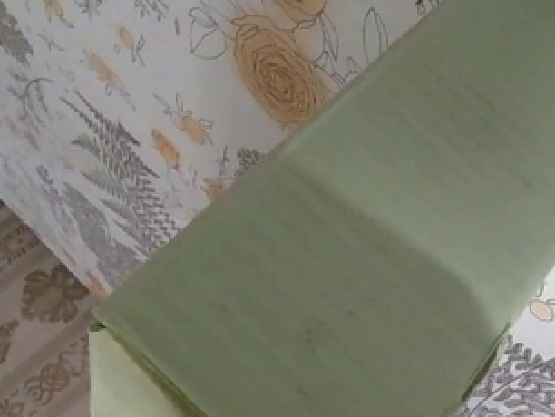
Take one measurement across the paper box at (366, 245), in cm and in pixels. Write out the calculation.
True span ≈ 4.0 cm
Edge pixels: (259, 164), (497, 345)
Apparent span = √((497 − 259)² + (345 − 164)²) = 299 px
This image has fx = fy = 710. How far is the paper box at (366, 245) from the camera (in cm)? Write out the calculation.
Distance = focal length × true span / apparent span = 710 × 4.0 / 299 = 9.5 cm
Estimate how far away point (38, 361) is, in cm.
71.4
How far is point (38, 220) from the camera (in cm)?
62.7
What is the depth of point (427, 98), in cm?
10.5
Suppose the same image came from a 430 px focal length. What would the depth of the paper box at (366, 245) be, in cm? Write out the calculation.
Distance = focal length × true span / apparent span = 430 × 4.0 / 299 = 5.8 cm
